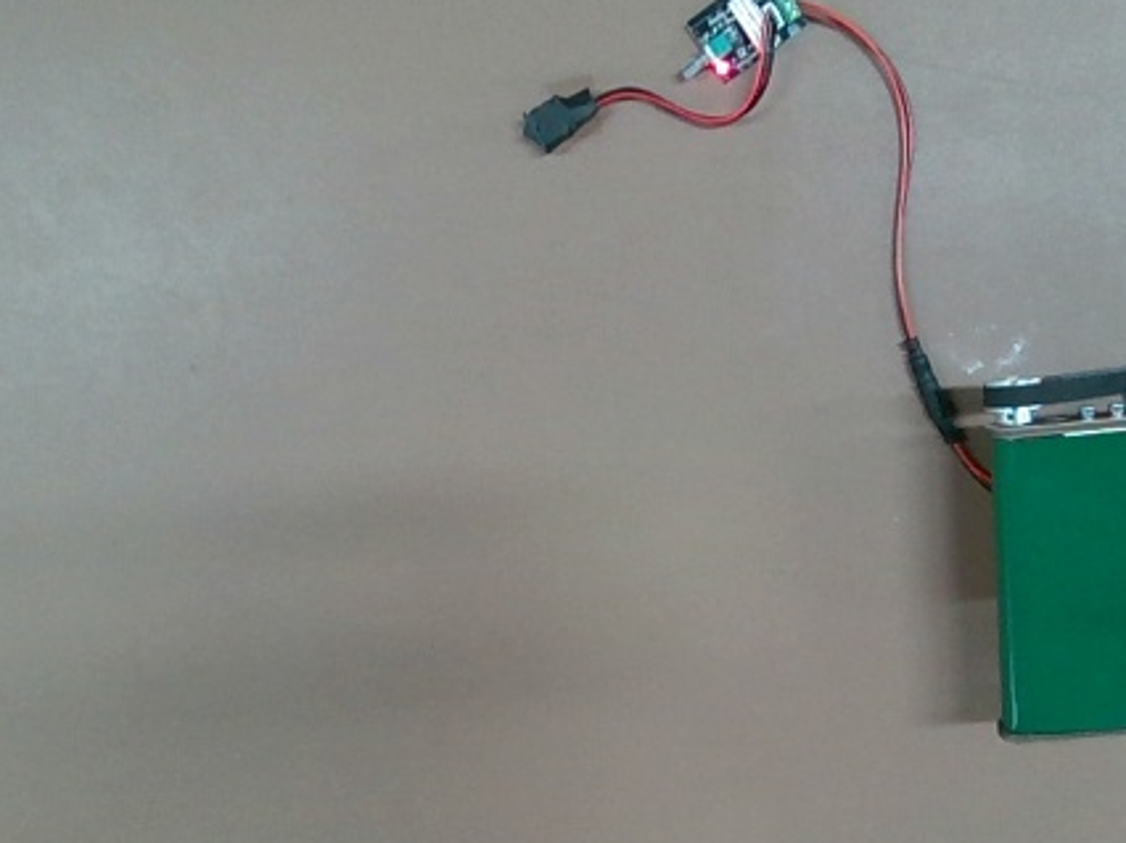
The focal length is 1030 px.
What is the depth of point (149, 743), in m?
0.613
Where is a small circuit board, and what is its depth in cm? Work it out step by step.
Pixel: (728, 30)
Edges: (716, 3), (755, 56)
Size in the image = √((755 − 716)² + (56 − 3)²) = 66 px
Actual size ≈ 3.2 cm
Distance from the camera = focal length × actual size ÷ size in the image = 1030 × 3.2 ÷ 66 = 49.9 cm
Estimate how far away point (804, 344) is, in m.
0.542
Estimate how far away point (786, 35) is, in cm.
51.0
